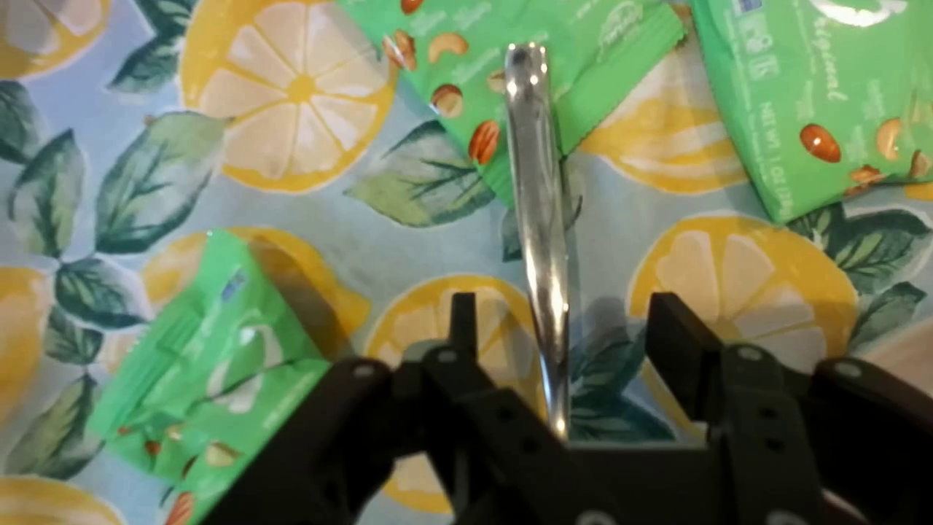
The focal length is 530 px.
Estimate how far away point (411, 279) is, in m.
0.186
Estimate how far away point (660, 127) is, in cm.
18.8
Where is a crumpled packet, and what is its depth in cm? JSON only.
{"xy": [211, 365], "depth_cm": 14.4}
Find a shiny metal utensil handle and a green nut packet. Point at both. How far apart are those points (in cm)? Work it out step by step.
Shiny metal utensil handle: at (539, 219), depth ≈ 17.6 cm
Green nut packet: at (451, 95), depth ≈ 18.1 cm
Offset across the image ≈ 5.2 cm
Depth offset = 18.1 - 17.6 = 0.5 cm
Straight-line distance = √(offset across the image² + depth offset²) = √(5.2² + 0.5²) = 5.2 cm
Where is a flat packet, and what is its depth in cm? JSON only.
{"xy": [832, 109], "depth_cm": 17.2}
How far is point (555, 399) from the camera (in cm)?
16.7
